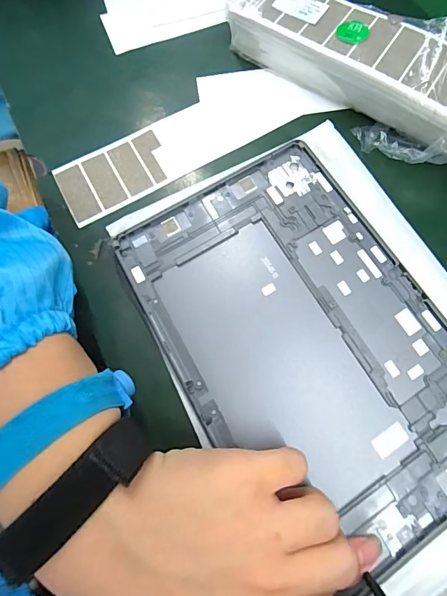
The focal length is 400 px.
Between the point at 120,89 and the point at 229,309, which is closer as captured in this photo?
the point at 229,309

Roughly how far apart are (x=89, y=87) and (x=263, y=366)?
0.944 ft

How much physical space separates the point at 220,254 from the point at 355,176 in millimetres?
123

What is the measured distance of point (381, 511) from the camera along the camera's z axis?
0.251 metres

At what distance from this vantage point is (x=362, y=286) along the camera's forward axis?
27.9cm

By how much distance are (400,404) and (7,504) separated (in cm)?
21.0

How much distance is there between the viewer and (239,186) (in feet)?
0.992

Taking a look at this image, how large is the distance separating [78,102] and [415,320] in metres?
0.331

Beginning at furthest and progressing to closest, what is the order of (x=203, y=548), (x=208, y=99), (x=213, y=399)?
(x=208, y=99) > (x=213, y=399) > (x=203, y=548)

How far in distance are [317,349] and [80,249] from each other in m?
0.184

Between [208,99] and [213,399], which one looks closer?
[213,399]

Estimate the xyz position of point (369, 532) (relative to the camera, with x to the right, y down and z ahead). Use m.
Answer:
(0.083, 0.126, 0.250)

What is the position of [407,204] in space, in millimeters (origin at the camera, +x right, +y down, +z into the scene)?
(143, -74, 294)

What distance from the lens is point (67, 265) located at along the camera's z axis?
10.01 inches

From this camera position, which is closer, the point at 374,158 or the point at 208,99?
the point at 374,158

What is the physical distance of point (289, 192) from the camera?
29.9cm

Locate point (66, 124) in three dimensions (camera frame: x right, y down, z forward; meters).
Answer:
(-0.137, -0.154, 0.341)

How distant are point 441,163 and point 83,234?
0.914ft

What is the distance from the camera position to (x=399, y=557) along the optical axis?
244mm

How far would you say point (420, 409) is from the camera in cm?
25.9

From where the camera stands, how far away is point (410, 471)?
0.833 feet

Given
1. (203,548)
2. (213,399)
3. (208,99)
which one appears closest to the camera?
(203,548)

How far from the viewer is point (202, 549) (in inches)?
7.63
